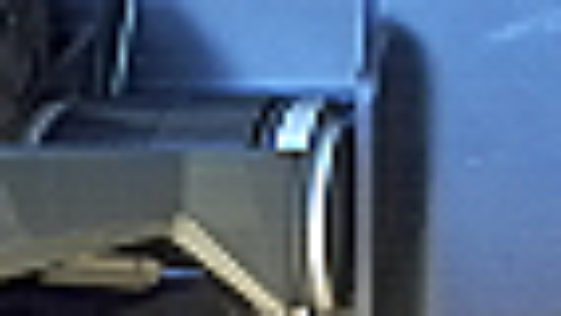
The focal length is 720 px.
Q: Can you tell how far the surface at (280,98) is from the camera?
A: 35 cm
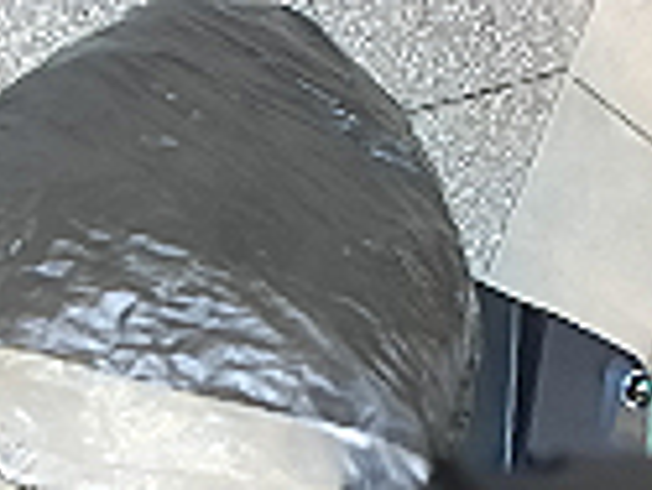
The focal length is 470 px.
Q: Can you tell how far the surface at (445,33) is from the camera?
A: 97 cm
